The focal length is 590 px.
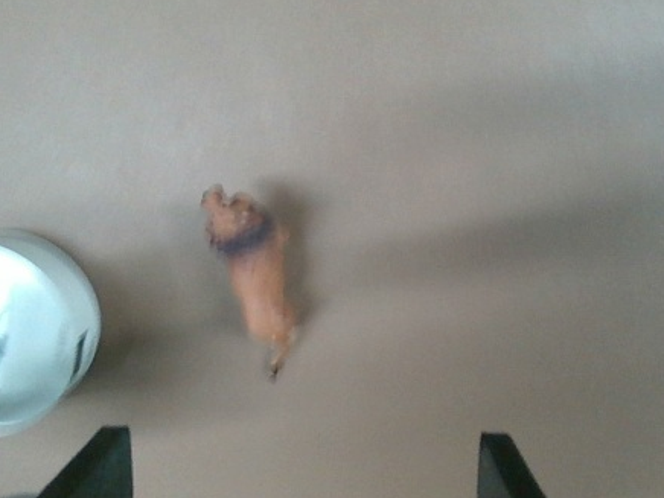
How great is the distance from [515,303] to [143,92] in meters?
0.265

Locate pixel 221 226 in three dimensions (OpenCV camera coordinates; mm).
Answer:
(-56, -12, 300)

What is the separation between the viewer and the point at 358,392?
0.391 meters

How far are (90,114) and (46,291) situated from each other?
0.108 m

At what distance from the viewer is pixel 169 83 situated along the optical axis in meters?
0.352

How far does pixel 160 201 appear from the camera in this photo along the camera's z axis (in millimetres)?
367

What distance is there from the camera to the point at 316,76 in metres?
0.349

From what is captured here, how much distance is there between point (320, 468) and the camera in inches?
15.87

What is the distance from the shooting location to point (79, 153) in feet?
1.188

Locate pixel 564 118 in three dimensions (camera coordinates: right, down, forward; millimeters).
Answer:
(140, -79, 351)

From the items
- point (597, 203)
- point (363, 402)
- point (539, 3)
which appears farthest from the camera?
point (363, 402)

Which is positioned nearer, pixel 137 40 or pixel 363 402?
pixel 137 40

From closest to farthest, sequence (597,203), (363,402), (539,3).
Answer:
(539,3) < (597,203) < (363,402)

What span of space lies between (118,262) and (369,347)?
0.170 meters

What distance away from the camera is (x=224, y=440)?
0.401 m

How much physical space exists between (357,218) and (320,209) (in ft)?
0.077

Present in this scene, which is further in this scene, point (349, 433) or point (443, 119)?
point (349, 433)

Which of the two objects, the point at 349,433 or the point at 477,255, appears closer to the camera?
the point at 477,255

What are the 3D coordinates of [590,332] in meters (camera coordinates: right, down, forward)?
(0.168, 0.054, 0.379)

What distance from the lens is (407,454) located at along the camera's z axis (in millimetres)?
400

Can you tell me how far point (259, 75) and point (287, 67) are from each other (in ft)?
0.055

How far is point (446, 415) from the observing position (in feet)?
1.288

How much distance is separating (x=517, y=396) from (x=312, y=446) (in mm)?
140
